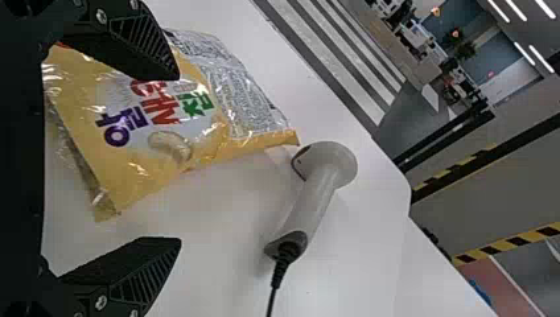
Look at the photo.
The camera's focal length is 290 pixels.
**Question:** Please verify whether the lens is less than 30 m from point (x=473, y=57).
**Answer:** Yes.

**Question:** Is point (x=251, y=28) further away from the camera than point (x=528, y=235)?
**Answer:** No.

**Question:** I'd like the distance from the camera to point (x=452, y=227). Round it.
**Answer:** 2.2 m.

